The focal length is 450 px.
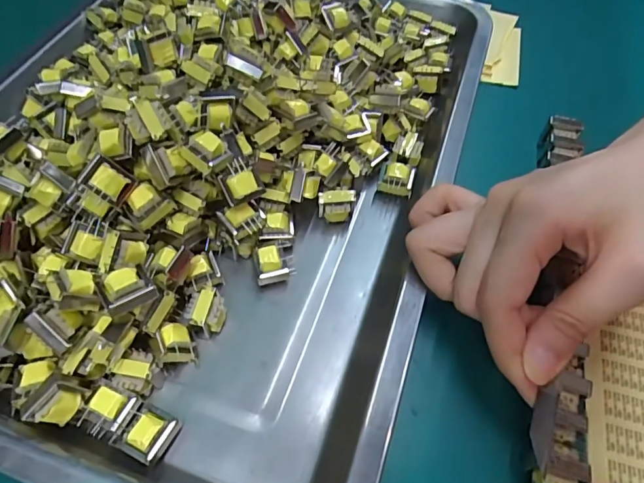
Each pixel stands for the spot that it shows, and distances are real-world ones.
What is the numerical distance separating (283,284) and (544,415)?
5.12 inches

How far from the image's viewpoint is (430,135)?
0.951ft

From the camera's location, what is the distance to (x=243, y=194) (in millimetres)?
213

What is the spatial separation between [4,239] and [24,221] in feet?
0.039

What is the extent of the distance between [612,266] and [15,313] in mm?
242

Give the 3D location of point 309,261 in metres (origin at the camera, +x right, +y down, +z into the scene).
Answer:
(-0.007, 0.011, 0.244)

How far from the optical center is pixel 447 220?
0.212m

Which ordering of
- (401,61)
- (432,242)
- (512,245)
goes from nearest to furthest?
(512,245)
(432,242)
(401,61)

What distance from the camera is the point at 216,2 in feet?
0.946

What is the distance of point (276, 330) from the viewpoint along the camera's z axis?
0.730 ft

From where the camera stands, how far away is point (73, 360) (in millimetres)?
193

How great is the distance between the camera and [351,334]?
0.222 metres

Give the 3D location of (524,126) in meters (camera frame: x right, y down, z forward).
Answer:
(0.307, -0.174, 0.686)

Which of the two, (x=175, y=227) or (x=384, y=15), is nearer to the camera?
(x=175, y=227)

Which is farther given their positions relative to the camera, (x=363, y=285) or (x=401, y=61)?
(x=401, y=61)

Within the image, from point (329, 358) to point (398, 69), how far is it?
205 mm

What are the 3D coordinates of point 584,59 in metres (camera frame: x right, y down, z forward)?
(0.349, -0.242, 0.602)

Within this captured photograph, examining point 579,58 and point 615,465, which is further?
point 579,58

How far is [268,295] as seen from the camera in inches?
9.13

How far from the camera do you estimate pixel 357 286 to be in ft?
0.772

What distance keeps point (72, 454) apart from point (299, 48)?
228 mm

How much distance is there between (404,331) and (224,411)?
0.088 meters

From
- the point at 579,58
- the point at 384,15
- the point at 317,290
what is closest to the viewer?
the point at 317,290
